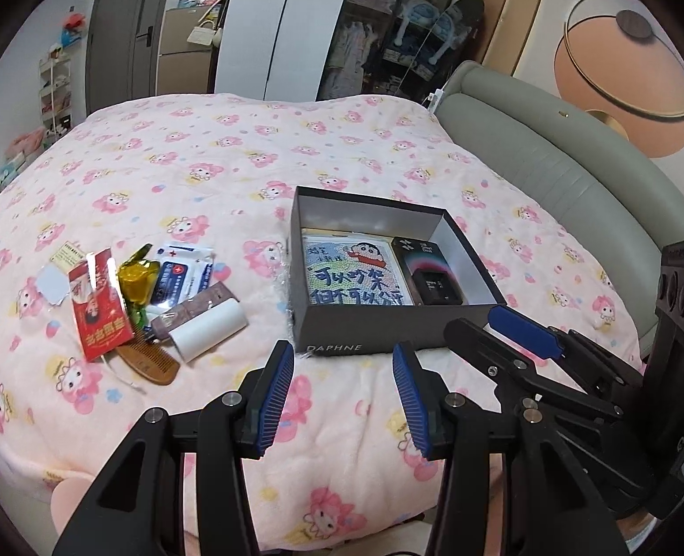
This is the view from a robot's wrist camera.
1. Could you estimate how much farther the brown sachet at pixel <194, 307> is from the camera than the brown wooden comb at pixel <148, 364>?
About 0.064 m.
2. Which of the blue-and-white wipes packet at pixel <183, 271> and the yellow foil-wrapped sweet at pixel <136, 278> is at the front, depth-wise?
The yellow foil-wrapped sweet.
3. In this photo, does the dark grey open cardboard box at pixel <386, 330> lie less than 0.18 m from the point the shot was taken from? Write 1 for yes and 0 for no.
0
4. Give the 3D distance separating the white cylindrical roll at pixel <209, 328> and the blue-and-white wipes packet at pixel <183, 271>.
About 0.118 m.
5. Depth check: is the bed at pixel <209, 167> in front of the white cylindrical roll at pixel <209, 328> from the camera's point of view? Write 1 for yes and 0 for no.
0
